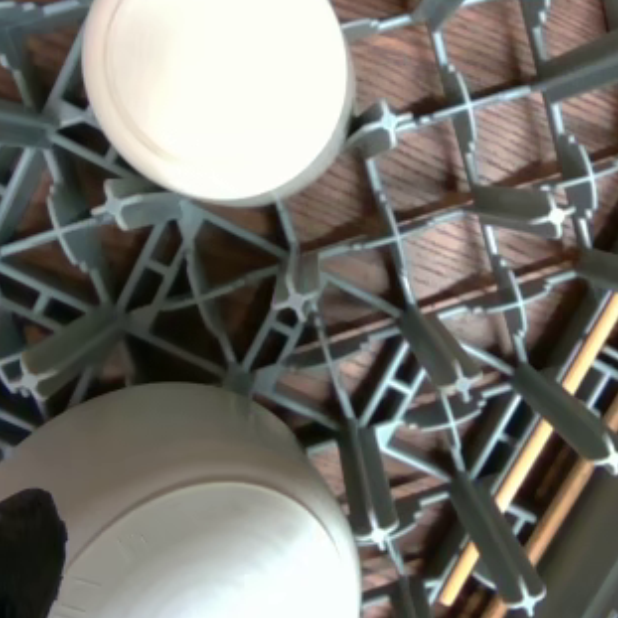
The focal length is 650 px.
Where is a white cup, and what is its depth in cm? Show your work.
Location: (213, 68)
Endpoints: (82, 72), (352, 72)
Size in pixels = 352 − 82 = 270 px
Real size ≈ 5.7 cm
Depth = focal length × real size ÷ size in pixels = 650 × 5.7 ÷ 270 = 13.7 cm
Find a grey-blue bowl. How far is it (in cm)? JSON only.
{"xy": [163, 525], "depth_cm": 15.7}
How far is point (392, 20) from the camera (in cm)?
23.8
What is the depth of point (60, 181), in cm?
22.9
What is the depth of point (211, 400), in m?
0.199
